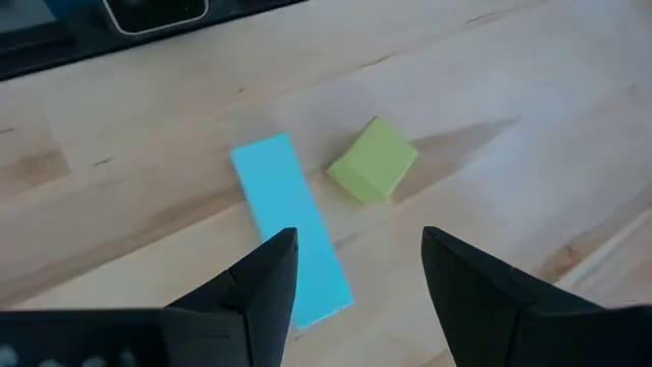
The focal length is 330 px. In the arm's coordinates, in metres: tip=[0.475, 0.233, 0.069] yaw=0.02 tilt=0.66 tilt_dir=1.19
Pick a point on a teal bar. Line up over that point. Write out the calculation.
Teal bar: pixel (303, 217)
Going straight down, the gripper lands at: (323, 248)
Offset right in the image ≈ -0.011 m
Offset up in the image ≈ 0.014 m
Image right, in the arm's axes = (cos(yaw), sin(yaw)) = (cos(0.02), sin(0.02)) = (1.000, 0.020)
Image up, in the arm's axes = (-sin(yaw), cos(yaw)) = (-0.020, 1.000)
Move = offset right * image right + offset up * image up = -0.011 * (1.000, 0.020) + 0.014 * (-0.020, 1.000) = (-0.011, 0.014) m
New position = tip + move = (0.475, 0.233) + (-0.011, 0.014) = (0.464, 0.247) m
Distance to move = sqrt((-0.011)^2 + 0.014^2) = 0.018 m
Lined up before the move (within 0.02 m)? 0.018 < 0.02, so yes
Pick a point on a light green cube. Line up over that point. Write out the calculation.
Light green cube: pixel (372, 161)
Going straight down, the gripper lands at: (323, 248)
Offset right in the image ≈ 0.020 m
Offset up in the image ≈ 0.041 m
Image right, in the arm's axes = (cos(yaw), sin(yaw)) = (cos(0.02), sin(0.02)) = (1.000, 0.020)
Image up, in the arm's axes = (-sin(yaw), cos(yaw)) = (-0.020, 1.000)
Move = offset right * image right + offset up * image up = 0.020 * (1.000, 0.020) + 0.041 * (-0.020, 1.000) = (0.019, 0.041) m
New position = tip + move = (0.475, 0.233) + (0.019, 0.041) = (0.494, 0.274) m
Distance to move = sqrt(0.019^2 + 0.041^2) = 0.045 m
Lined up before the move (within 0.02 m)? 0.045 >= 0.02, so no
